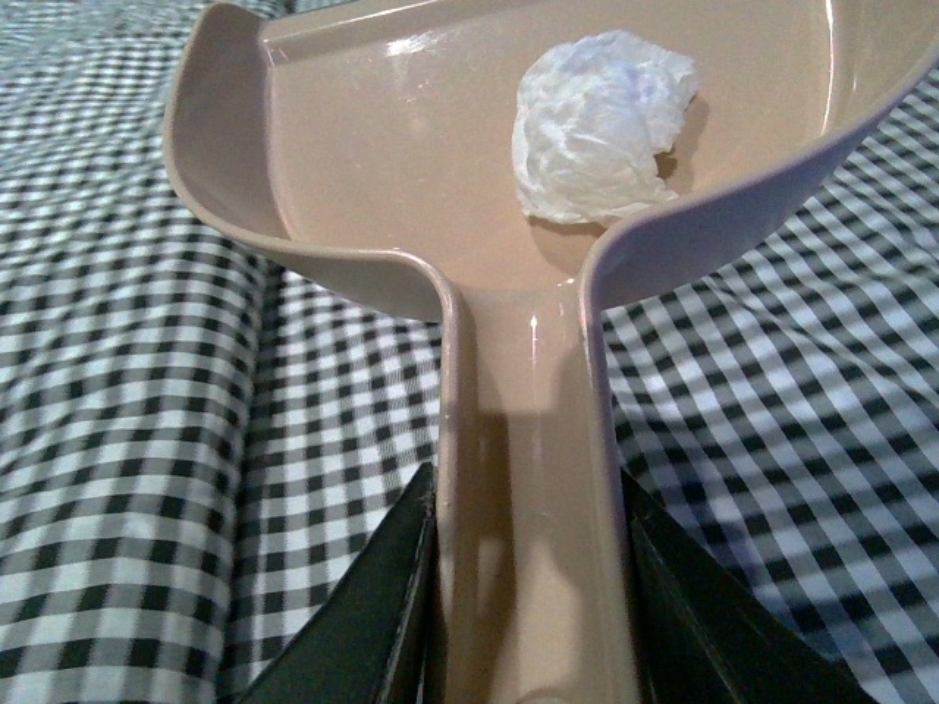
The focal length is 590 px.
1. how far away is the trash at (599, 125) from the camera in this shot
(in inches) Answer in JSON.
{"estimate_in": 6}
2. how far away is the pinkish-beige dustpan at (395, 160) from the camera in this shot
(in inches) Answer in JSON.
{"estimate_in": 8}
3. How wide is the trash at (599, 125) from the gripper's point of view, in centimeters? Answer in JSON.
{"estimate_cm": 4}
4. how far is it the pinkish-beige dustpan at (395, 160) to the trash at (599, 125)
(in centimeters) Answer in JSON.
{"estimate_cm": 8}
